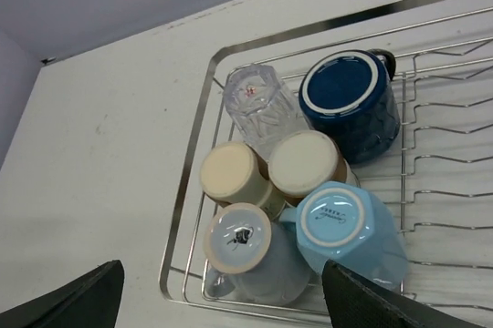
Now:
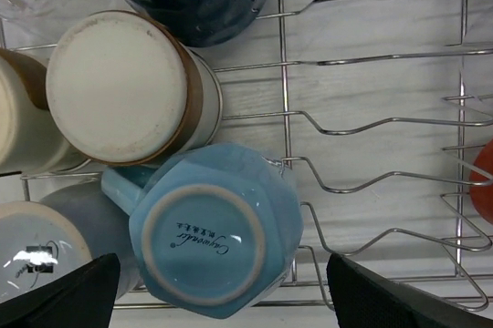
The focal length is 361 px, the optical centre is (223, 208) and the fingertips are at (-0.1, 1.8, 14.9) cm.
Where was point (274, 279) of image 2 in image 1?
[367, 238]
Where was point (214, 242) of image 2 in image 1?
[338, 217]
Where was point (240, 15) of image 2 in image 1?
[375, 145]
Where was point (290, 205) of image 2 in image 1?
[387, 213]
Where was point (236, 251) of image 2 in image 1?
[349, 222]
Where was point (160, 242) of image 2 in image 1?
[310, 216]
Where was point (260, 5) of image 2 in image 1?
[389, 144]
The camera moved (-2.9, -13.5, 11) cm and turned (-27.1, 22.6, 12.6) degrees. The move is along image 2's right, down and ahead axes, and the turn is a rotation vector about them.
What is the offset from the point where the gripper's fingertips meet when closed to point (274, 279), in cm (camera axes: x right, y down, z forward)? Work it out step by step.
Same point in image 1: (367, 238)
Lens distortion: small
Without the rotation = (367, 238) rotated by (27.1, -22.6, -12.6) degrees = (205, 45)
Disparity in y = 45 - 279 = -234 px
Pixels from centre = 45 - 208 = -163 px
Depth = (focal length * move down - pixels from centre * move ahead) / disparity = (361 * (-13.5) - (-163) * 11) / (-234) = (-4873.5 - (-1793)) / (-234) = -3080.5 / (-234) = 13.2 cm
Right of the camera = (x - centre x) * depth / focal length = (274 - 223) * 13.2 / 361 = 1.9 cm
Down from the camera = (y - centre y) * depth / focal length = (279 - 208) * 13.2 / 361 = 2.6 cm
From the fingertips = (right, down, depth) - fingertips = (1.9, 2.6, 13.2) - (-0.1, 1.8, 14.9) = (2.0, 0.8, -1.7) cm
Between the fingers? maybe
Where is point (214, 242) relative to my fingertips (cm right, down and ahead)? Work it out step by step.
Same point in image 1: (338, 217)
Lens distortion: small
Without the rotation = (338, 217) rotated by (27.1, -22.6, -12.6) degrees = (174, 25)
Disparity in y = 25 - 242 = -217 px
Pixels from centre = 25 - 208 = -183 px
Depth = (focal length * move down - pixels from centre * move ahead) / disparity = (361 * (-13.5) - (-183) * 11) / (-217) = (-4873.5 - (-2013)) / (-217) = -2860.5 / (-217) = 13.2 cm
Right of the camera = (x - centre x) * depth / focal length = (214 - 223) * 13.2 / 361 = -0.3 cm
Down from the camera = (y - centre y) * depth / focal length = (242 - 208) * 13.2 / 361 = 1.2 cm
From the fingertips = (right, down, depth) - fingertips = (-0.3, 1.2, 13.2) - (-0.1, 1.8, 14.9) = (-0.2, -0.6, -1.7) cm
Between the fingers? maybe
